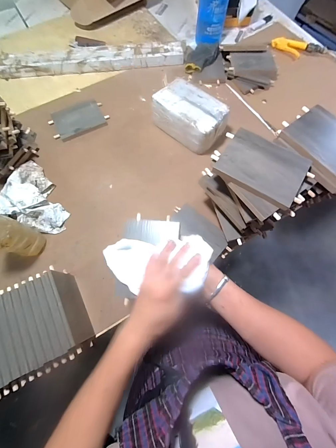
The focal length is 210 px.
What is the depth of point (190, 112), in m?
0.574
